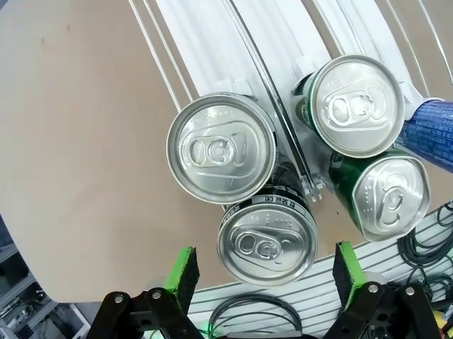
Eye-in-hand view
**Could you estimate how far the point at 338,274 is from the camera? Tell me briefly.**
Approximately 0.120 metres.

**If I'm looking through this camera, how far away is the point at 98,152? Tell me briefly.**
Looks like 0.302 metres.

**I need the actual distance from the green can @ 388,194 to the point at 156,309, not the on-screen one. Answer in a sentence.**
It comes to 0.125 metres.

**Estimate the distance from the camera to the point at 87,144. Tell me briefly.**
Close to 0.302 metres.

**I'd like to know the distance between the point at 367,82 and the point at 87,144. Tell me briefly.**
approx 0.316 metres

**The green can @ 388,194 is how far from the camera? Answer in a sentence.**
The green can @ 388,194 sits about 0.118 metres away.

